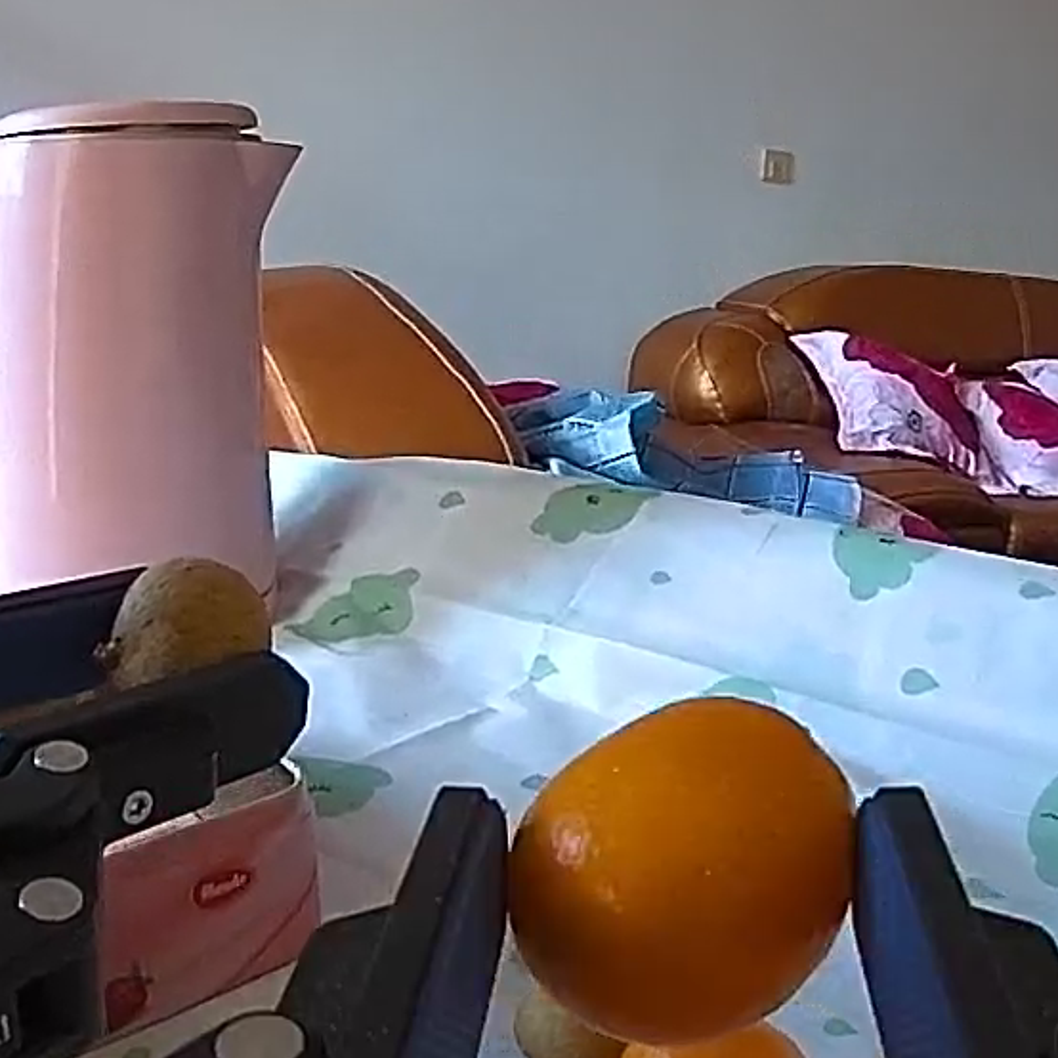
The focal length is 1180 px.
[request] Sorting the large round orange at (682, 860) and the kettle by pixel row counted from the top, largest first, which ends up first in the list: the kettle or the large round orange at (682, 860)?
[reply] The large round orange
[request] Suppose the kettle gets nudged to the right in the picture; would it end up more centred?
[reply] Yes
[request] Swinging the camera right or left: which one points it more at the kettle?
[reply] Left
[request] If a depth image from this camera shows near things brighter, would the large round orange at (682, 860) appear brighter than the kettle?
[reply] Yes
